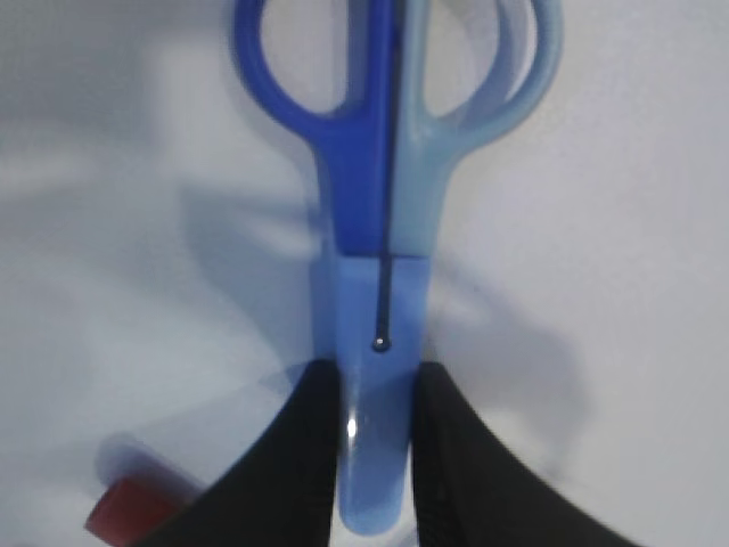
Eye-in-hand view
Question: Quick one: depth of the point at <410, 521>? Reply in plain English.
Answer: The depth of the point at <410, 521> is 5.3 inches.

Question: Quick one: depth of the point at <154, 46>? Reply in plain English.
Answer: The depth of the point at <154, 46> is 3.7 inches.

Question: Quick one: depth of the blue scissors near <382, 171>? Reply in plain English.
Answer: The depth of the blue scissors near <382, 171> is 3.8 inches.

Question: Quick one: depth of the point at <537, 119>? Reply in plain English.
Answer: The depth of the point at <537, 119> is 4.0 inches.

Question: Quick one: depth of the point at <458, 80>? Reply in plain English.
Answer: The depth of the point at <458, 80> is 3.8 inches.

